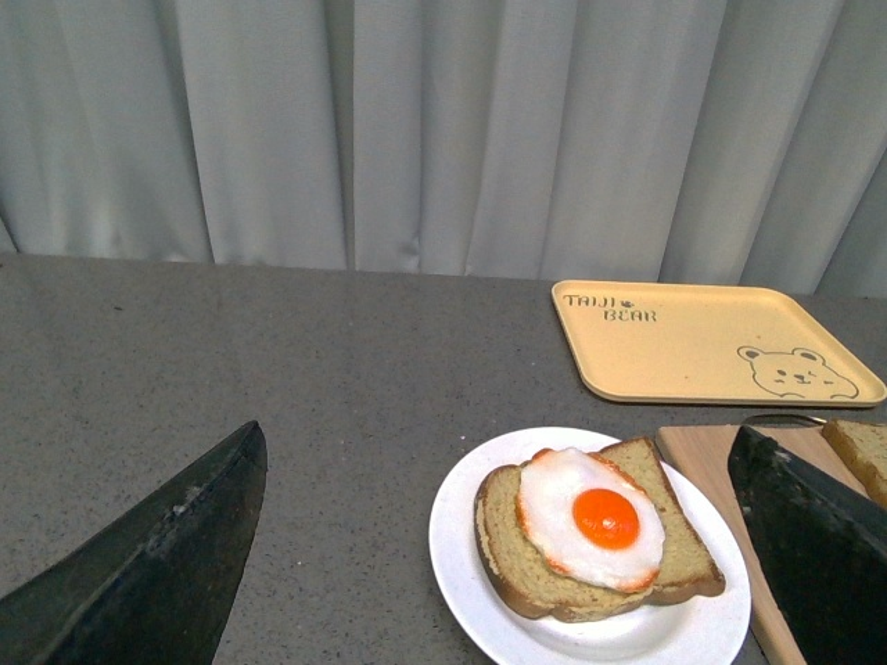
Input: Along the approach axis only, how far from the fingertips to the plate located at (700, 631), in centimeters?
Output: 11.3 centimeters more.
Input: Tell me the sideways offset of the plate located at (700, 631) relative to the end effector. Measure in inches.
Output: Close to 5.5 inches right.
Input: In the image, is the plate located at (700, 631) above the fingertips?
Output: No.
